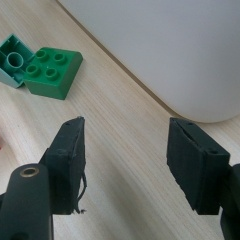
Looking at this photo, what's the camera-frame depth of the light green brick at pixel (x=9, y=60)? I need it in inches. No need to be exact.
7 in.

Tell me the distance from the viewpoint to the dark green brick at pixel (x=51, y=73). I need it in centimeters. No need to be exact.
17 cm.

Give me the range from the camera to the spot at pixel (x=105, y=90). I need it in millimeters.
179 mm.

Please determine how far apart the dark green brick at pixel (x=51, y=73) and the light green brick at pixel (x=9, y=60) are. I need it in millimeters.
44 mm.

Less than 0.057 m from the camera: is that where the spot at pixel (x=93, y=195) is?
No.

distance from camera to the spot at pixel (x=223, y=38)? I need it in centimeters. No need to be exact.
9 cm.

